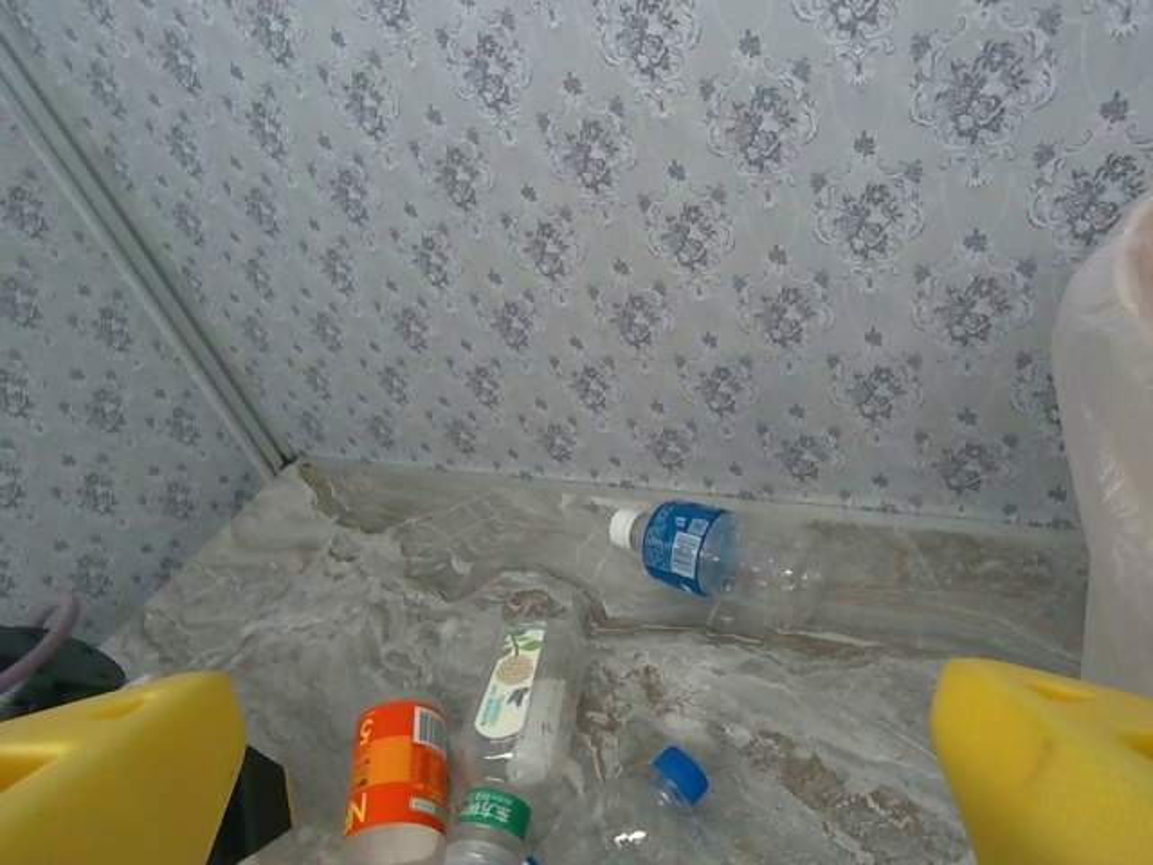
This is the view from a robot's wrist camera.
Input: Do you know how wide the orange-label bottle is? No need to be exact.
Output: 56 millimetres
Input: Find the depth of the orange-label bottle. No need to be exact.
Output: About 408 millimetres from the camera.
